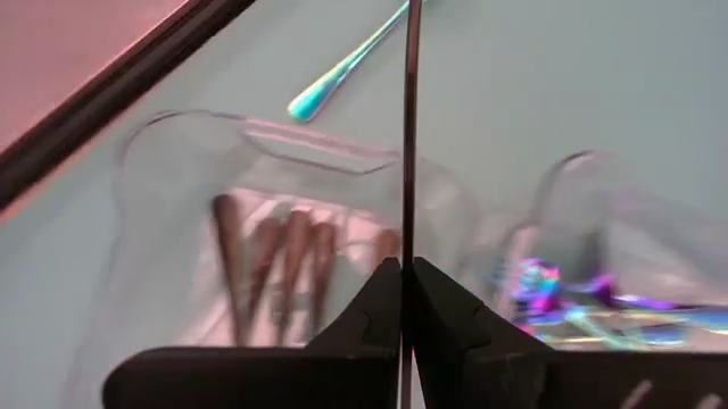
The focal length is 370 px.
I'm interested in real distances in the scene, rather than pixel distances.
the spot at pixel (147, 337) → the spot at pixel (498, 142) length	0.298 m
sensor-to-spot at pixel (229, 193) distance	0.270 m
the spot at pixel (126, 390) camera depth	0.036 m
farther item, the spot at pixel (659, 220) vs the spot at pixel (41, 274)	the spot at pixel (659, 220)
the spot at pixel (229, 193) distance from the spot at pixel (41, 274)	0.133 m
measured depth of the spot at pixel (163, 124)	0.273 m
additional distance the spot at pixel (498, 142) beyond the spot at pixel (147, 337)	0.055 m
